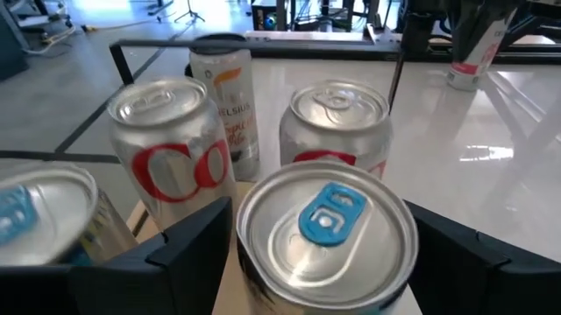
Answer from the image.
If the gripper moved a little to the left in this view, would it get closer to the silver Coke can at 168,136? Answer: yes
From the camera's view, can you rule out the blue pull-tab at 18,213 being to the left of the silver Coke can at 168,136? Answer: no
Could the gripper sweep through the whole left half of the photo and hit the blue pull-tab at 18,213? Answer: yes
